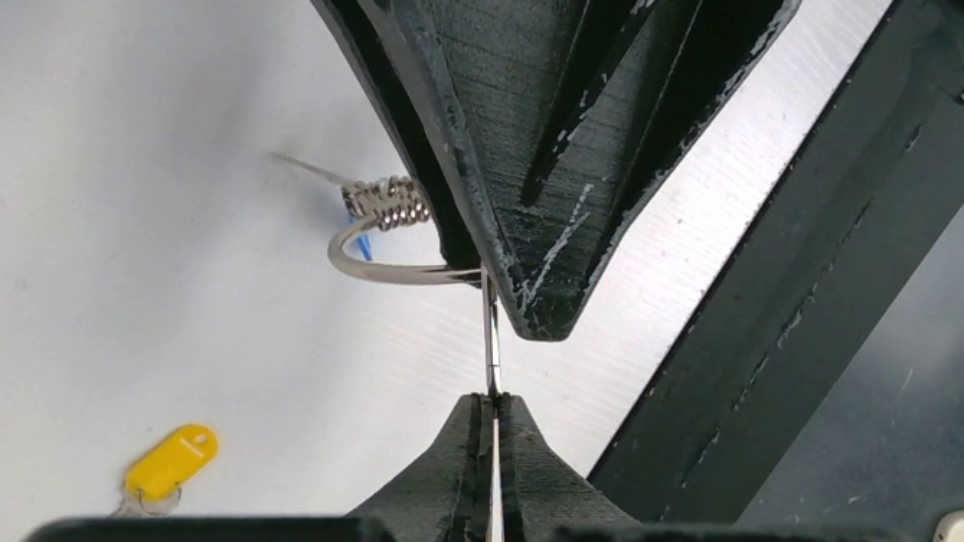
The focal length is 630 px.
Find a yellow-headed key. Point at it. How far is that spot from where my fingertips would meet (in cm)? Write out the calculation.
Where the fingertips would meet: at (497, 411), depth ≈ 14.9 cm
Yellow-headed key: at (183, 453), depth ≈ 30.7 cm
Forward = object depth - fingertip depth = 30.7 - 14.9 = 15.8 cm
Right of the fingertips ≈ -15.7 cm
Down from the fingertips ≈ 4.1 cm
Distance = √(forward² + right² + down²) = √(15.8² + (-15.7)² + 4.1²) = 22.6 cm
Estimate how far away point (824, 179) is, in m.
0.355
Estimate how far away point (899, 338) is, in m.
0.425
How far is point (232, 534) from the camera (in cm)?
3.4
